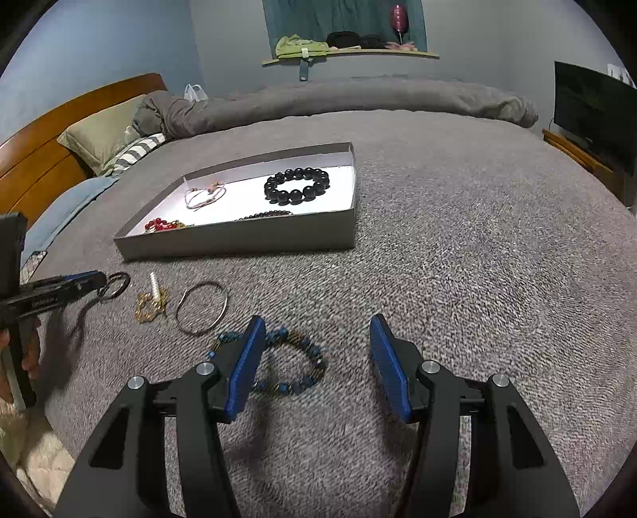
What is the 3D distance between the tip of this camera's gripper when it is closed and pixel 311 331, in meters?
0.013

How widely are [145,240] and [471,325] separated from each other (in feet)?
0.979

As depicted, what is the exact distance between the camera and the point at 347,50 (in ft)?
5.097

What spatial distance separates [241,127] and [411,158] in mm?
695

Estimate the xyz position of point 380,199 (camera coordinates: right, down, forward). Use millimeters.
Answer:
(68, -65, 247)

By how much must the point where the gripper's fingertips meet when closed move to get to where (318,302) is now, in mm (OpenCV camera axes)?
(1, -11, 24)

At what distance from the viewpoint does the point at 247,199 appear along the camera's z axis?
300 millimetres

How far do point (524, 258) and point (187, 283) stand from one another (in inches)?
11.28

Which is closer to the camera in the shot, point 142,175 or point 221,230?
point 221,230

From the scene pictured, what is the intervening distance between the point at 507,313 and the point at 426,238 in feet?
0.291

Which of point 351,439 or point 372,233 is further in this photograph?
point 372,233

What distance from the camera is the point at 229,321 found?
0.506 feet

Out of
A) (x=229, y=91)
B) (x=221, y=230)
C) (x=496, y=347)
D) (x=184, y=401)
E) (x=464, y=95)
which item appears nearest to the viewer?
(x=184, y=401)

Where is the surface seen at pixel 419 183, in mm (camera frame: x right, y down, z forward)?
(125, -93, 265)

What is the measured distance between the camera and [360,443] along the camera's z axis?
9.8 cm

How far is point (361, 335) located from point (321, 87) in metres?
0.861

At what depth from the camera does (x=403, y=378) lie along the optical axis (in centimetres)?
7.2

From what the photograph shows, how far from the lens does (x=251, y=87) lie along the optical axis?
187.8 centimetres

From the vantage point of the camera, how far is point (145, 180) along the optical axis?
0.544 m

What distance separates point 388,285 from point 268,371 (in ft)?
0.301

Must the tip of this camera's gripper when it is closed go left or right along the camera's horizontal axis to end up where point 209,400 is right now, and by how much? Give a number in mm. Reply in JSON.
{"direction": "left", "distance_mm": 34}

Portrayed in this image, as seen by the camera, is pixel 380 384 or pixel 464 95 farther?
pixel 464 95

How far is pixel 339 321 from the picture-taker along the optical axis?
0.467 ft

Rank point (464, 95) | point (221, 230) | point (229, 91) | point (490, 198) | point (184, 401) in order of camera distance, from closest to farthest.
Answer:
1. point (184, 401)
2. point (221, 230)
3. point (490, 198)
4. point (464, 95)
5. point (229, 91)

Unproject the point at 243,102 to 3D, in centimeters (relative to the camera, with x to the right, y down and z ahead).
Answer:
(-27.5, -60.4, 76.5)

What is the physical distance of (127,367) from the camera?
13.5 centimetres

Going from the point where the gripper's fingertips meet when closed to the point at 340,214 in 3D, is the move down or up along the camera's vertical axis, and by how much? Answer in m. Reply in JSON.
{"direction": "up", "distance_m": 0.070}
